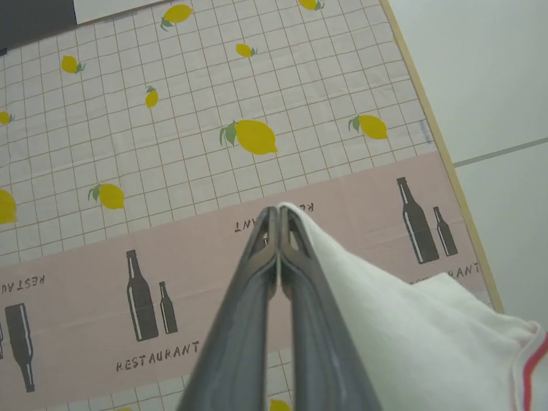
### What's the z-distance of pixel x=160, y=310 from the camera, in inches?
22.1 inches

### What distance is pixel x=427, y=113 from the camera at, in inches?
25.0 inches

### Pixel x=347, y=88 — depth, in inches?
25.1 inches

### In this picture, how far from the camera is pixel x=320, y=24, in inches?
26.1 inches

### Estimate how far from the lens pixel x=128, y=364 is. (in inches)
21.5 inches

### Can you tell how far pixel x=287, y=70 is from the camera, in inches?
25.3 inches

### Distance of pixel x=1, y=109 from the lens, in inches?
24.2 inches

### Based on this photo, what's the distance between pixel x=287, y=70 and pixel x=128, y=364, in inches?
28.3 inches

